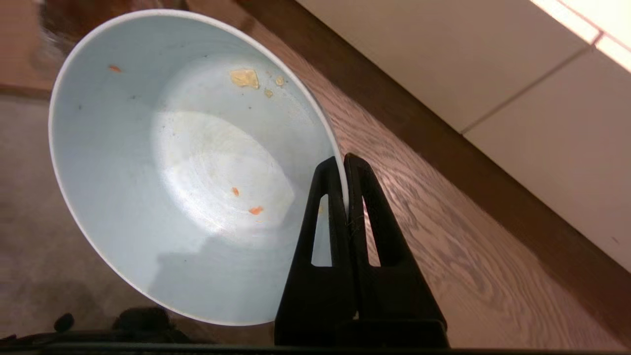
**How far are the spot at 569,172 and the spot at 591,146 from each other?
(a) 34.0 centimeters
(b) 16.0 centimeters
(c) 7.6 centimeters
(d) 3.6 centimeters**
c

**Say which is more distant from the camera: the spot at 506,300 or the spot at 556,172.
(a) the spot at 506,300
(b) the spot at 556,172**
a

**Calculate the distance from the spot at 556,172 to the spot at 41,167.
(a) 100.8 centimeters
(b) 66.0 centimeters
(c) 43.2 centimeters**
a

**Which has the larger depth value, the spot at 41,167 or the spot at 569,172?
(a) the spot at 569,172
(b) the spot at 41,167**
b

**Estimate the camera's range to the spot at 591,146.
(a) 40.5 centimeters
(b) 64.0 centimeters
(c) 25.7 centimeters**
a

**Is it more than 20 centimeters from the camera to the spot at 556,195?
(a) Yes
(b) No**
a

